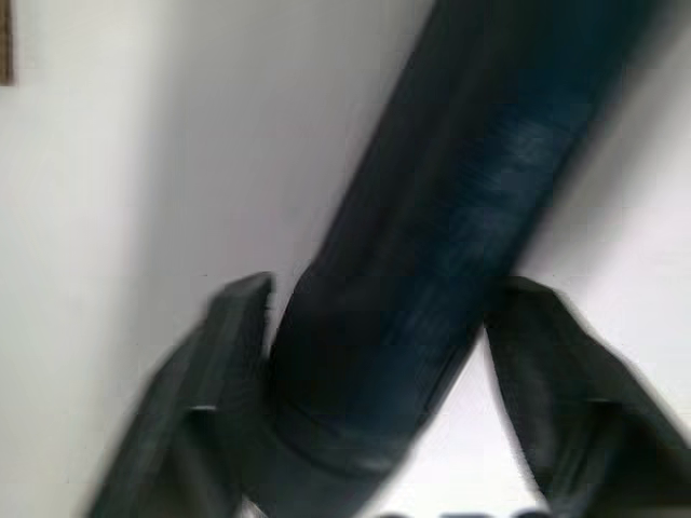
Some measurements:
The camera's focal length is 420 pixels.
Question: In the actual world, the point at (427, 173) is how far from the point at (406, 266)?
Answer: 17mm

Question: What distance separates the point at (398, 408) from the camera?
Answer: 84mm

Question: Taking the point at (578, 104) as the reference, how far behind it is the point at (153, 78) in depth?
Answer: 47mm

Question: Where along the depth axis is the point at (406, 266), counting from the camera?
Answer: 77mm

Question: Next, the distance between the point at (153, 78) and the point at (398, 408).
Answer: 109mm

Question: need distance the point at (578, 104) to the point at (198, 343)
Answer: 77mm

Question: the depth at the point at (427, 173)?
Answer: 75mm

